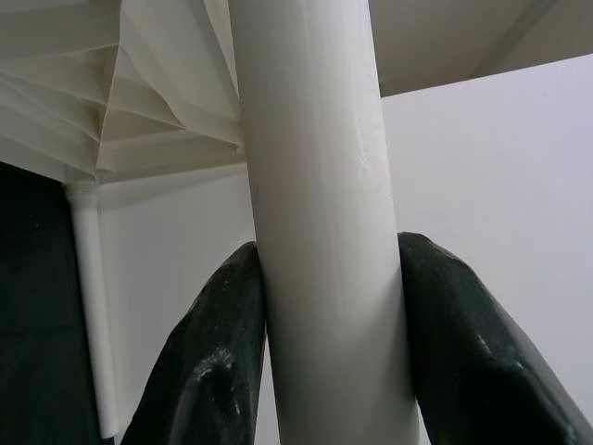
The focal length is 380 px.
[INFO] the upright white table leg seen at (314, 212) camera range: 75 mm.
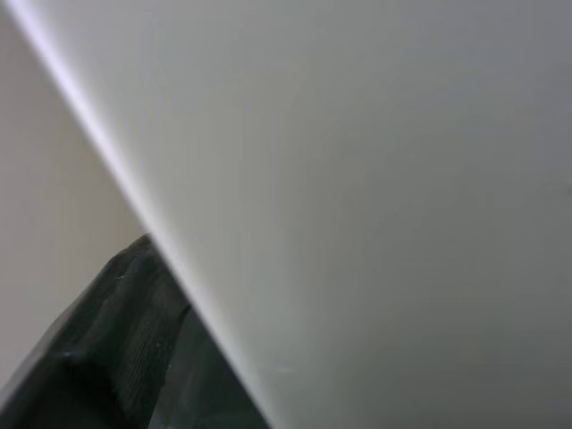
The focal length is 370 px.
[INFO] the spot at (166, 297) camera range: 68 mm.
